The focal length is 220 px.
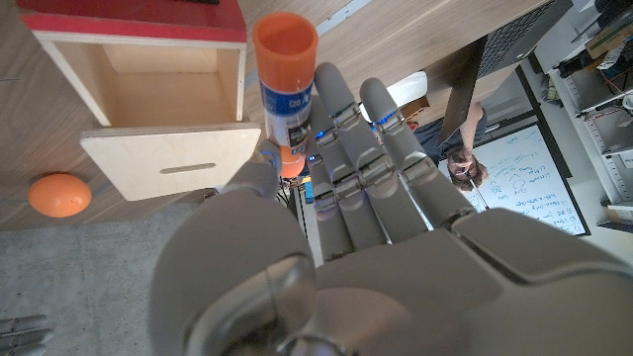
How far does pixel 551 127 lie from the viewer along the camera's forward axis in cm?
165.3

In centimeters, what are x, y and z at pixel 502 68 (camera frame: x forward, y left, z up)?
(77.4, -65.4, 39.0)

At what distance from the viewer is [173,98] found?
0.788 feet

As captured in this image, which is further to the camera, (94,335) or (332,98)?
(94,335)

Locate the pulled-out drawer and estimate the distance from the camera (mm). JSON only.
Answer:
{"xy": [158, 84], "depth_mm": 241}

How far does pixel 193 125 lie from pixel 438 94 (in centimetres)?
86.2

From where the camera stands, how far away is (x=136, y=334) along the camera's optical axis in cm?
70.9

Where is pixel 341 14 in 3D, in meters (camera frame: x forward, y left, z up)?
(0.292, -0.032, 0.214)

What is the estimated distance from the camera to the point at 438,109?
974 mm

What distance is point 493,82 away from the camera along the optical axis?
90.1 cm

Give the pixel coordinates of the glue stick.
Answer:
(285, 88)

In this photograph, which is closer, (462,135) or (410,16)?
(410,16)

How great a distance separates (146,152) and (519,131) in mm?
2216

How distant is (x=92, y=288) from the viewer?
26.25 inches

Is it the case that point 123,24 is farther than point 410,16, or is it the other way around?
point 410,16

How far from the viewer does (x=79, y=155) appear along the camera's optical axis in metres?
0.382

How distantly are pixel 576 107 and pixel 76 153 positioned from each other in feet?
8.501

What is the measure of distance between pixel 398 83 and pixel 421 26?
0.711 ft

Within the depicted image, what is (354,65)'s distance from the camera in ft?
1.326
